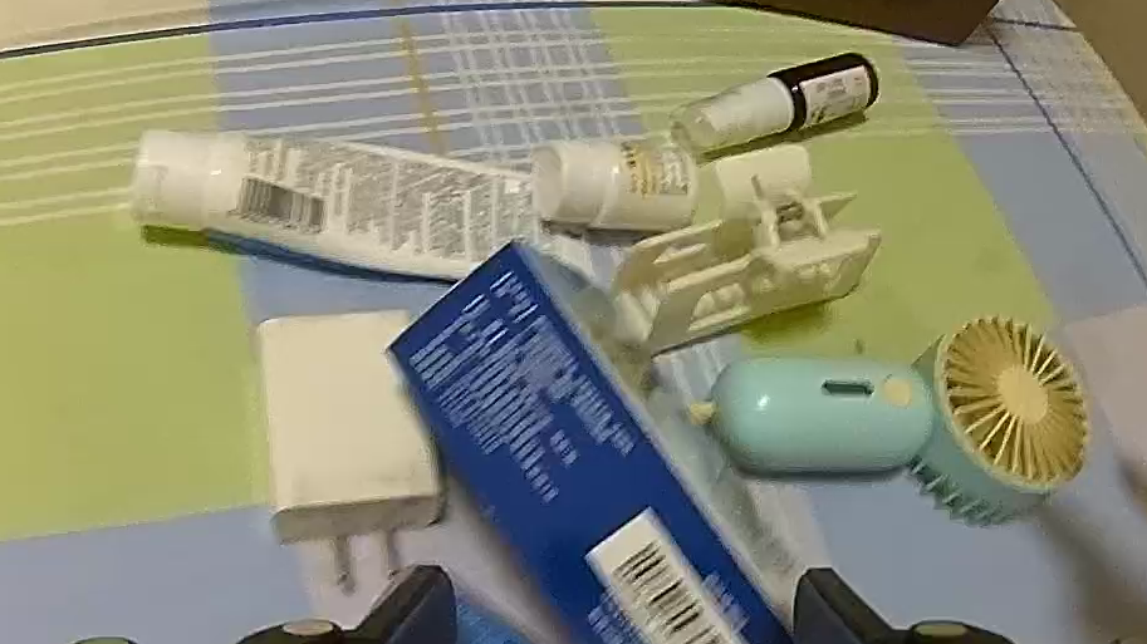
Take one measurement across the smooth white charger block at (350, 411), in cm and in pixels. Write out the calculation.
Real size ≈ 5.6 cm
Endpoints: (342, 315), (361, 536)
Apparent size = sqrt((361 - 342)^2 + (536 - 315)^2) = 222 px
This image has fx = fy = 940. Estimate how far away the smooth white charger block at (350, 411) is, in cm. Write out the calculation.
Distance = focal length * real size / apparent size = 940 * 5.6 / 222 = 23.7 cm
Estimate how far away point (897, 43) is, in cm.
41.0
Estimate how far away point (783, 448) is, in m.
0.262
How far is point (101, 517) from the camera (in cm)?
21.1
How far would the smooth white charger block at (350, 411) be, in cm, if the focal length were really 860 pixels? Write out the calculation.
Distance = focal length * real size / apparent size = 860 * 5.6 / 222 = 21.7 cm
